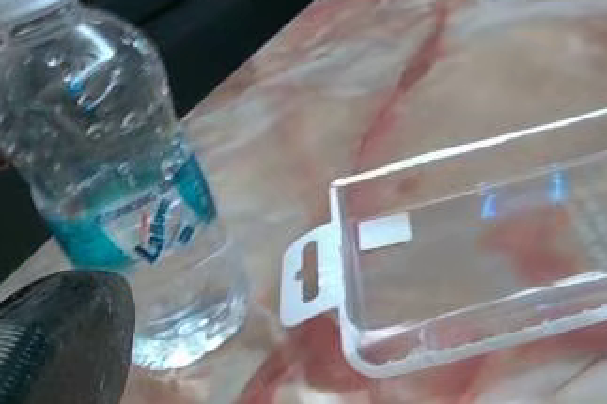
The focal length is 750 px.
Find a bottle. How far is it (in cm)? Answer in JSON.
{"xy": [76, 91], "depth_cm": 20.2}
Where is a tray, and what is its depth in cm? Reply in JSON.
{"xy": [459, 252], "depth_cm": 24.3}
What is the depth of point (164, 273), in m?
0.23
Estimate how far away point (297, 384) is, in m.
0.22
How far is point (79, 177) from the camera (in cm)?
20.7
